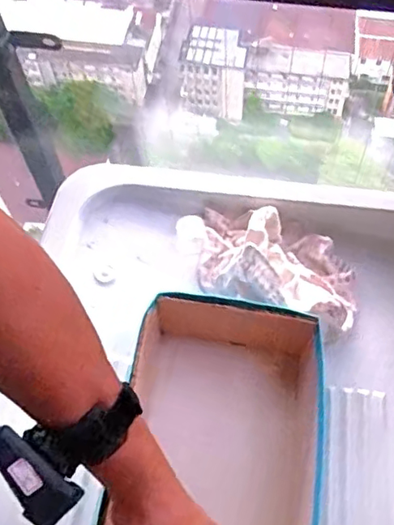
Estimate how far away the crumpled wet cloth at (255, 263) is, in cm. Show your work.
Opposite edges: (176, 227), (351, 288)
True size ~ 22.1 cm
Apparent size = sqrt((351 - 176)**2 + (288 - 227)**2) = 185 px
Focal length ~ 560 px
Depth = focal length * true size / apparent size = 560 * 22.1 / 185 = 66.9 cm
